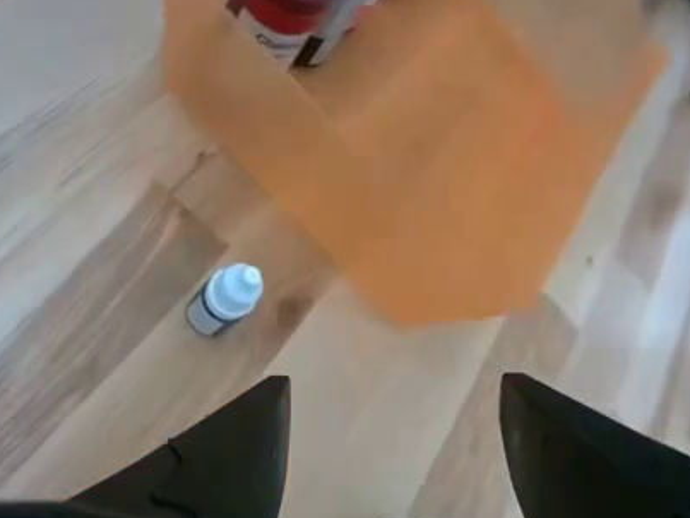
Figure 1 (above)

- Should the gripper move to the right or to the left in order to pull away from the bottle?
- right
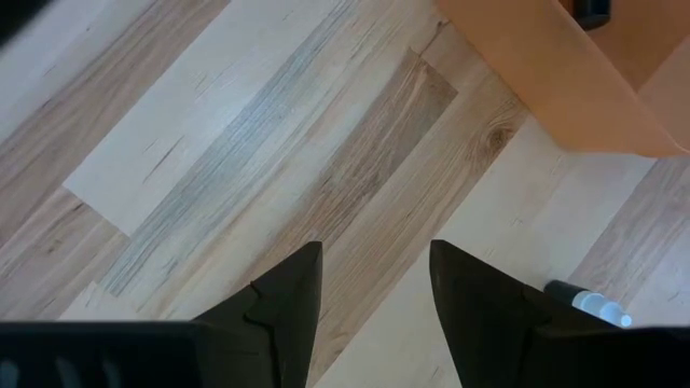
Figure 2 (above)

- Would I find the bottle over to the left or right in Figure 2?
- right
